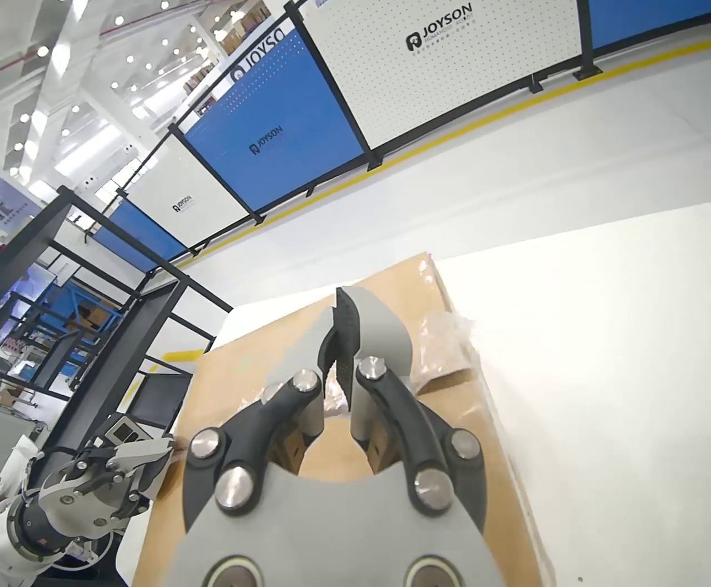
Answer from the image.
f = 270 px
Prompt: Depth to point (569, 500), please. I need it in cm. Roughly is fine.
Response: 21 centimetres or so.

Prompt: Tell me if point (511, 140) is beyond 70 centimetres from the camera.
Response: Yes.

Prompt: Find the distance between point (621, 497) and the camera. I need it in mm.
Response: Depth: 195 millimetres.

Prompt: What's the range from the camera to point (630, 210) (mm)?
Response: I'd estimate 945 millimetres.

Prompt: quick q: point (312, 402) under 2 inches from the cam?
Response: No.

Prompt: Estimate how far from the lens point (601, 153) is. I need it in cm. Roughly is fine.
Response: That's 115 centimetres.

